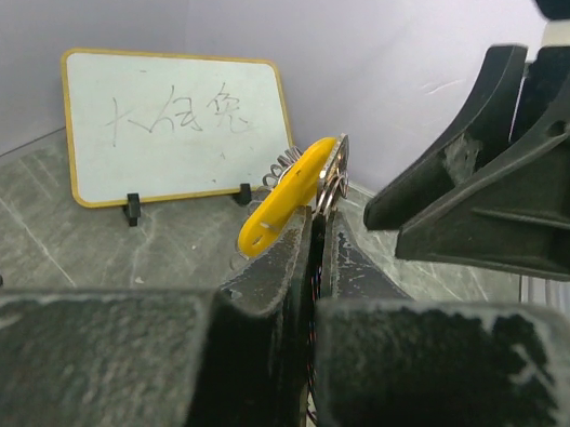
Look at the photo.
the whiteboard actual length: 0.300 m.
measured depth of the yellow key: 0.131 m.
camera-to-whiteboard distance: 0.577 m.
line length the whiteboard @ <166, 127> to the yellow key @ <295, 189>: 0.503 m.
